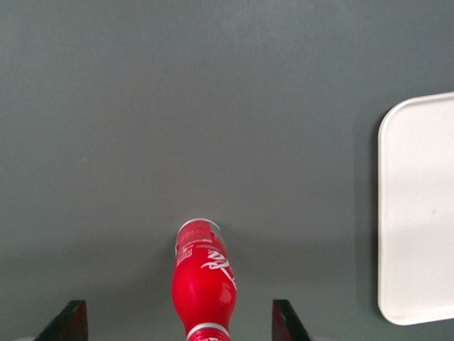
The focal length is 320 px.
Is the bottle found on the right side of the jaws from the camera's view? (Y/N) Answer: Y.
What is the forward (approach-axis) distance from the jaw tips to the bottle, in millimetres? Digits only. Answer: 69
